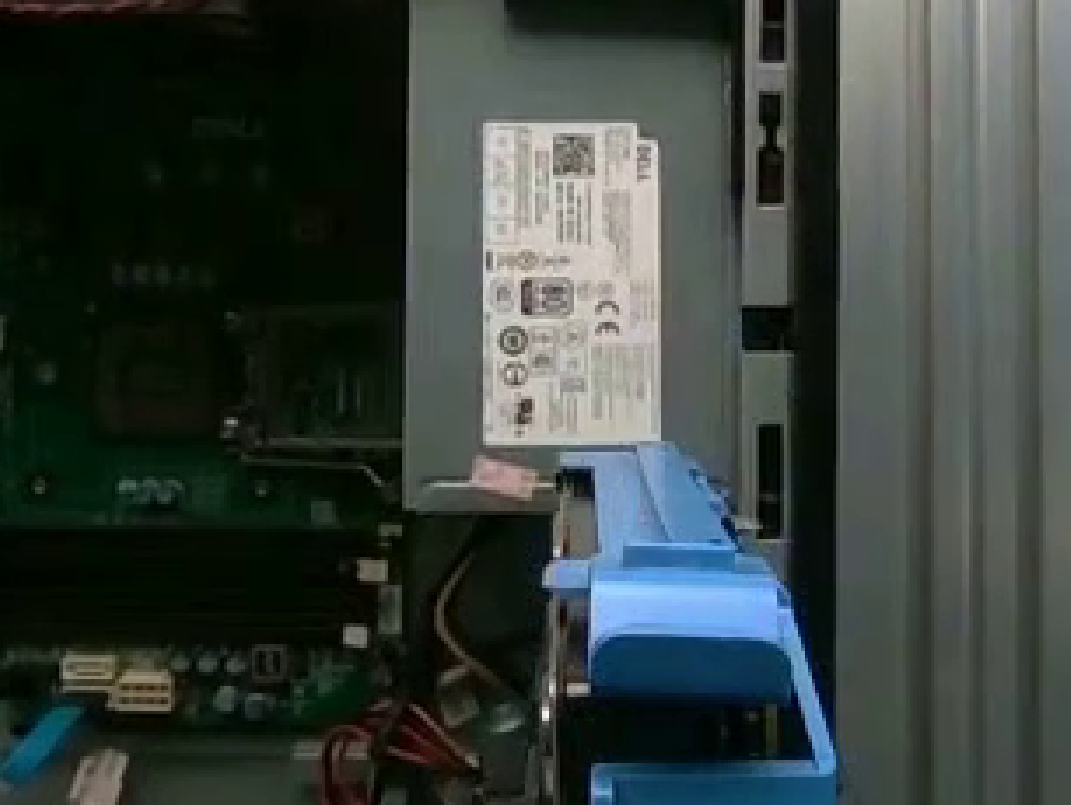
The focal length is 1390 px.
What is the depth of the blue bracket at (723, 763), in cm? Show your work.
Real size: about 2.0 cm
Opposite edges: (593, 776), (834, 753)
Size in the image = sqrt((834 - 593)^2 + (776 - 753)^2) = 242 px
Distance = focal length * real size / size in the image = 1390 * 2.0 / 242 = 11.5 cm
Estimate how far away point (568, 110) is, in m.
0.334
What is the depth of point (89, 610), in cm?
45.9
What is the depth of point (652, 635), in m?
0.116
